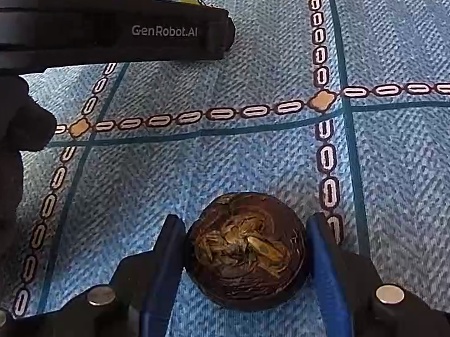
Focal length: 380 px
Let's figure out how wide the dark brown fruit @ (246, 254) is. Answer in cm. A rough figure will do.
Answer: approximately 4 centimetres
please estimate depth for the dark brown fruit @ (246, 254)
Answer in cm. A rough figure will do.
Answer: approximately 10 centimetres
